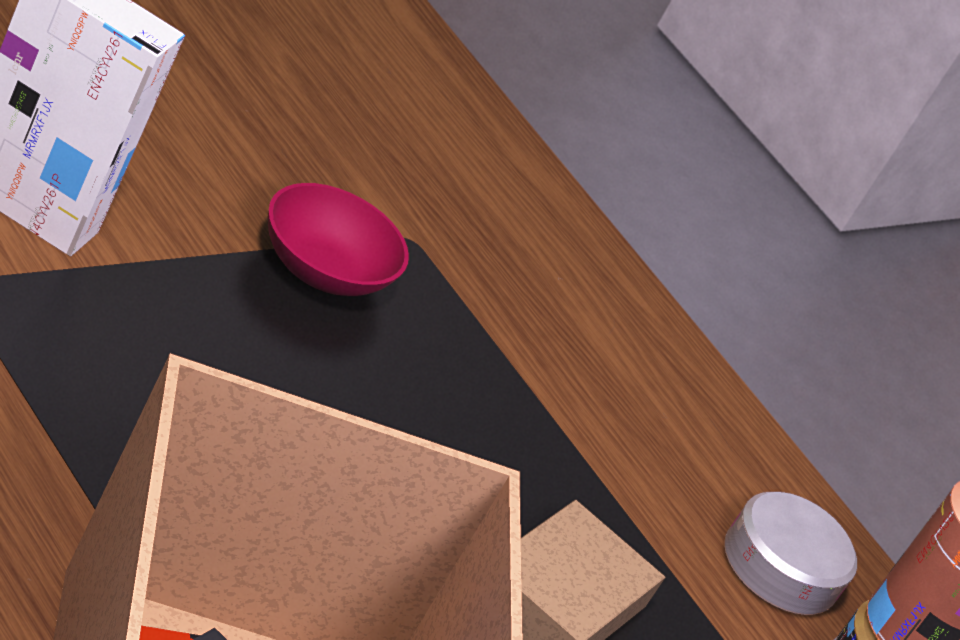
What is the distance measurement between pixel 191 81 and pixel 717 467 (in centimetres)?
46.9

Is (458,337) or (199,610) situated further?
(458,337)

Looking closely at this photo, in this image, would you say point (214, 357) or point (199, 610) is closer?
point (199, 610)

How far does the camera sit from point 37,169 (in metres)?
1.61

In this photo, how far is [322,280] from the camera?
1.68 meters

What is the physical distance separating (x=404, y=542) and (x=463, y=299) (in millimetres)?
405

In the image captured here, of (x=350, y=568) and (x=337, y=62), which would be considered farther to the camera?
(x=337, y=62)

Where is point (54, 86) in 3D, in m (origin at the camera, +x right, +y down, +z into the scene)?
(-0.263, -0.144, 1.575)

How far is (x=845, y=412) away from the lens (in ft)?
10.97

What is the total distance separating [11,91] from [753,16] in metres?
2.31

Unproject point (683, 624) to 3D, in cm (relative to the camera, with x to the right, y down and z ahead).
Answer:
(12.9, 19.3, 161.5)

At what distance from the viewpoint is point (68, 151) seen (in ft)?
5.23

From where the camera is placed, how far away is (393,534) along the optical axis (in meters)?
1.40

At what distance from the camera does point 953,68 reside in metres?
3.52

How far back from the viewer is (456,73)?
6.578ft

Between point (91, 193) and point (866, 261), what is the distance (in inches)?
87.04

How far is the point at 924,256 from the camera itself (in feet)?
12.29
